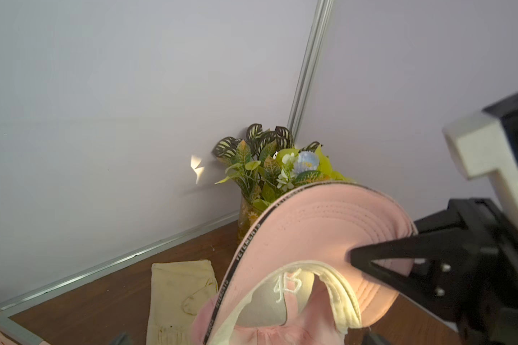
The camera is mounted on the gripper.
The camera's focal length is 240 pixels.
how far ahead of the gripper tips is the cream glove located at x=178, y=318 along its axis
Measure in mm. Answer: 243 millimetres
Gripper needs to go left or right to reach the cream glove located at x=178, y=318? Answer: Left
